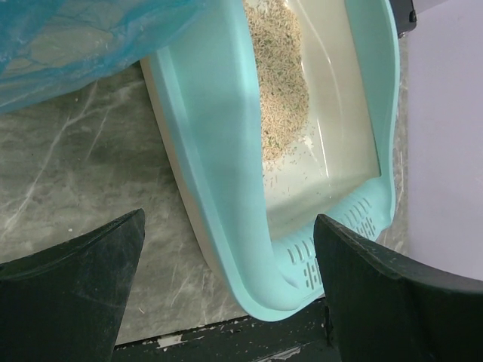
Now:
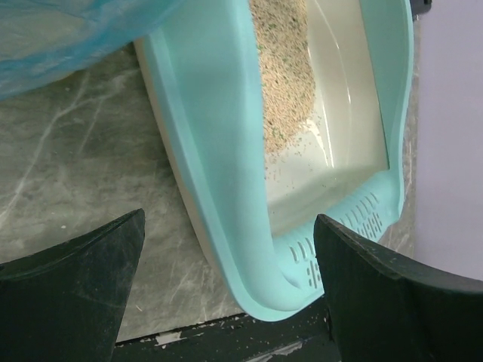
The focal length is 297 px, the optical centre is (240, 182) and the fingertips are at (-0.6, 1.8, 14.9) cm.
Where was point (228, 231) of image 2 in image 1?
[229, 233]
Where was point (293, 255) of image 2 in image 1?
[290, 257]
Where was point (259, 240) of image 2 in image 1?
[259, 242]
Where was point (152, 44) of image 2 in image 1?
[158, 58]
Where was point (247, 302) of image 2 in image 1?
[247, 302]
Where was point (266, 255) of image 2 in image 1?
[265, 256]
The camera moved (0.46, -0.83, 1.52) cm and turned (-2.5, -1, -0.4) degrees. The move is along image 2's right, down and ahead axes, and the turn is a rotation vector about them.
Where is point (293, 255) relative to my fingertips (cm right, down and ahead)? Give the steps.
Same point in image 1: (290, 257)
Lens distortion: small
Corrected for the turn = (290, 257) rotated by (2.5, 1, 0.4) degrees = (294, 244)
Disparity in y = 244 - 255 = -11 px
Pixels from centre = 244 - 182 = 62 px
Depth = (focal length * move down - pixels from centre * move ahead) / disparity = (297 * (-0.83) - 62 * 1.52) / (-11) = (-246.51 - 94.24) / (-11) = -340.75 / (-11) = 31.0 cm
Right of the camera = (x - centre x) * depth / focal length = (293 - 240) * 31.0 / 297 = 5.5 cm
Down from the camera = (y - centre y) * depth / focal length = (255 - 182) * 31.0 / 297 = 7.6 cm
Offset = (right, down, depth) - fingertips = (5.5, 7.6, 31.0) - (-0.6, 1.8, 14.9) = (6.1, 5.8, 16.1) cm
Between the fingers? no
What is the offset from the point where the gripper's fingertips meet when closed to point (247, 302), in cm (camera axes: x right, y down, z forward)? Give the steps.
Same point in image 1: (247, 302)
Lens distortion: small
Corrected for the turn = (247, 302) rotated by (2.5, 1, 0.4) degrees = (251, 287)
Disparity in y = 287 - 302 = -15 px
Pixels from centre = 287 - 182 = 105 px
Depth = (focal length * move down - pixels from centre * move ahead) / disparity = (297 * (-0.83) - 105 * 1.52) / (-15) = (-246.51 - 159.6) / (-15) = -406.11 / (-15) = 27.1 cm
Right of the camera = (x - centre x) * depth / focal length = (247 - 240) * 27.1 / 297 = 0.6 cm
Down from the camera = (y - centre y) * depth / focal length = (302 - 182) * 27.1 / 297 = 10.9 cm
Offset = (right, down, depth) - fingertips = (0.6, 10.9, 27.1) - (-0.6, 1.8, 14.9) = (1.2, 9.1, 12.2) cm
Between the fingers? no
